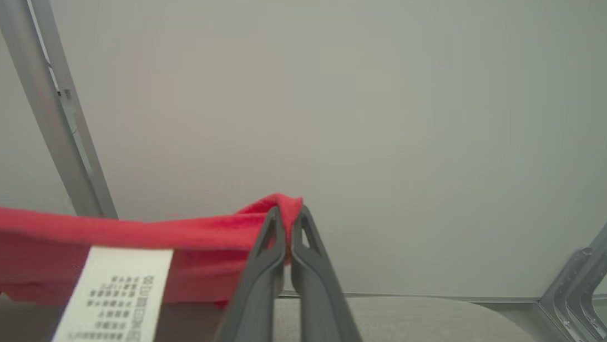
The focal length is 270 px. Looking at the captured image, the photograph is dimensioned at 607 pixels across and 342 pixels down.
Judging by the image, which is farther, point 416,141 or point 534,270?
point 534,270

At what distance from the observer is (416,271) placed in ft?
1.91

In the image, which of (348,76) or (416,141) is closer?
(348,76)

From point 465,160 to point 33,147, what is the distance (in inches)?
28.36

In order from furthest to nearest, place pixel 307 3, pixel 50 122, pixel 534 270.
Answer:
pixel 534 270
pixel 50 122
pixel 307 3

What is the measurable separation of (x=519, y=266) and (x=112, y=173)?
823mm

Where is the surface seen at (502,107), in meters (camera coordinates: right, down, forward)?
(0.297, -0.094, 0.429)

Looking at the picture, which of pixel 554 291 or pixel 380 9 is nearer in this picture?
pixel 380 9

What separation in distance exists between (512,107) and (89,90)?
0.64m

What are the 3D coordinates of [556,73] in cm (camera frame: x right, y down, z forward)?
(36.1, -13.9, 40.9)

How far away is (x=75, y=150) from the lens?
439 millimetres

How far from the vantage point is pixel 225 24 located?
37.1 cm

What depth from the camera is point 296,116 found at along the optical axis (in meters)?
0.43

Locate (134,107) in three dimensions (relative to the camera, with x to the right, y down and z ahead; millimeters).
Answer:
(-263, -99, 414)

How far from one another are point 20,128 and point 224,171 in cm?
33.8

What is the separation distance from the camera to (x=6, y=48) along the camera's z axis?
0.36m

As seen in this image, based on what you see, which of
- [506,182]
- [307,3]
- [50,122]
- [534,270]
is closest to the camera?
[307,3]

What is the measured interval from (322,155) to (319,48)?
15.9cm

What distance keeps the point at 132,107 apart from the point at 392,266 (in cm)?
56.6

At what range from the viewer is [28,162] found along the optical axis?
435 mm

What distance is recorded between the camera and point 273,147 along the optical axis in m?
0.45

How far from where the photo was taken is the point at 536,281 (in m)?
0.60

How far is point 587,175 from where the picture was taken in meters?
0.48
